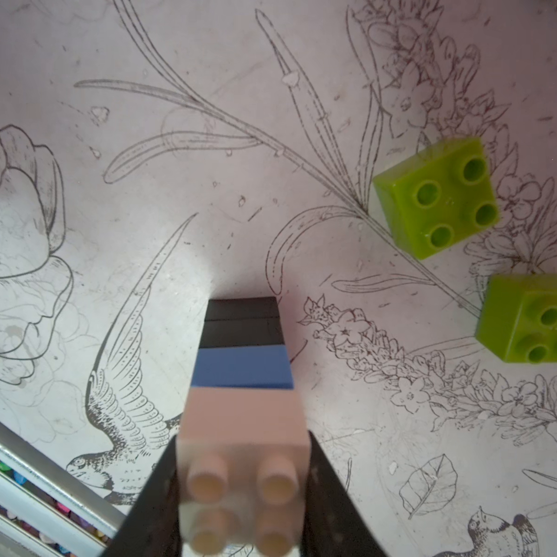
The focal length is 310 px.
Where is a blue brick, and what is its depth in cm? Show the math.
Position in the image: (235, 366)
Edges: (195, 364), (289, 367)
Apparent span = √((289 - 195)² + (367 - 364)²) = 94 px
Actual span ≈ 3.0 cm
Depth = focal length · actual span / apparent span = 310 · 3.0 / 94 = 9.9 cm
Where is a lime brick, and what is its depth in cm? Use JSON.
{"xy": [541, 312], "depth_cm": 12.3}
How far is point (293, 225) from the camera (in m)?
0.136
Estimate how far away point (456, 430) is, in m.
0.171
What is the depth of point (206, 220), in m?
0.135
